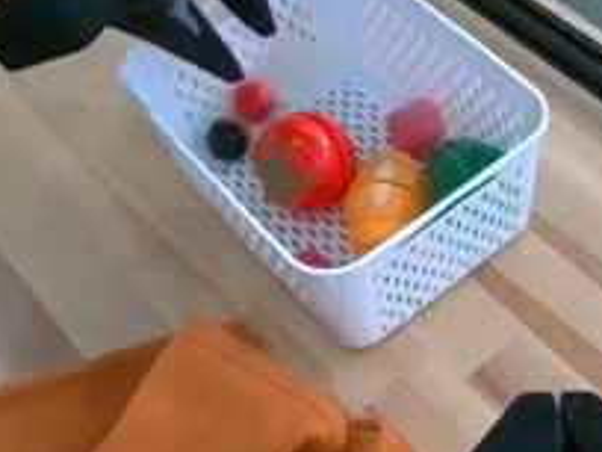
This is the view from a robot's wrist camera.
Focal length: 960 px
lens-to-point (600,246) distance ... 49.5 cm
estimated depth of point (98,270) ... 55.3 cm
viewer distance to point (1,341) ... 53.6 cm
depth reading for point (334,299) ... 45.0 cm
camera depth of point (166,211) ... 56.9 cm
camera range to point (311,400) ... 42.5 cm
point (1,341) ↔ point (181,429) distance ... 16.1 cm
